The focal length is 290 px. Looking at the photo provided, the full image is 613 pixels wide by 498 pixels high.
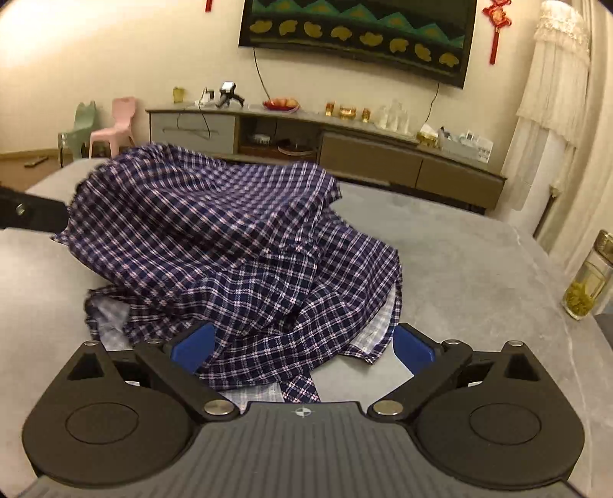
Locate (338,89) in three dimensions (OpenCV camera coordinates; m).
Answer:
(0.181, -1.135, 1.627)

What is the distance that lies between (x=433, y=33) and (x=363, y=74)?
0.579 m

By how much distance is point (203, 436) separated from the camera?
0.049 meters

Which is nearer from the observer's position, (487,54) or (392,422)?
(392,422)

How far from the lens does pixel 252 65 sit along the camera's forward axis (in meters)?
1.543

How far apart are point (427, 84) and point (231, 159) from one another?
1387 millimetres

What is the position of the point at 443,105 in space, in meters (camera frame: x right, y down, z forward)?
(0.908, -1.071, 1.593)

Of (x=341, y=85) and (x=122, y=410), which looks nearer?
(x=122, y=410)

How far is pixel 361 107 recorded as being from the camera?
168.7 cm

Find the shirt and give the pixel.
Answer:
[215,245]

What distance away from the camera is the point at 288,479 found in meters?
0.040

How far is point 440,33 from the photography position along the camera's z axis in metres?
1.226

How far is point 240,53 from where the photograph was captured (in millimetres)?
1481

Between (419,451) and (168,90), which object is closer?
(419,451)

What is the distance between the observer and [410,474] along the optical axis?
40 mm

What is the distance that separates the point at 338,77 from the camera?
1575 millimetres

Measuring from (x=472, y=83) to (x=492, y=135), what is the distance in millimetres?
419

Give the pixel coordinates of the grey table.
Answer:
[479,276]

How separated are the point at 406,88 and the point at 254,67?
3.347 ft
